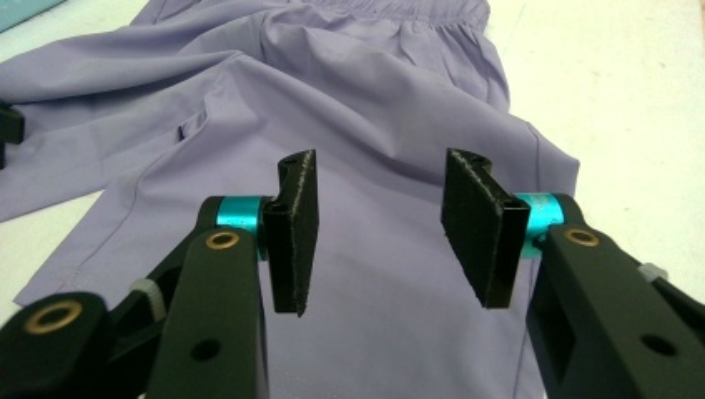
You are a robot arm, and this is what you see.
Operator: depth from camera for the point at [496, 130]
(1) 64 mm
(2) 189 mm
(3) 110 mm
(4) 324 mm
Robot: 2
Operator: Which is closer to the camera if you compare the point at [291, 226] and the point at [140, 183]?
(1) the point at [140, 183]
(2) the point at [291, 226]
Robot: 2
Operator: Which one is deeper in the image, the point at [69, 110] or the point at [408, 70]?
(1) the point at [69, 110]
(2) the point at [408, 70]
Robot: 1
Operator: Give me the depth of the point at [82, 170].
(1) 226 mm
(2) 48 mm
(3) 104 mm
Robot: 1
Operator: The point at [626, 57] closer than 600 mm to the lens?
(1) Yes
(2) No
Robot: 1
Operator: The point at [69, 110] is how far from the point at [626, 57]?
(1) 255 mm
(2) 397 mm
Robot: 2
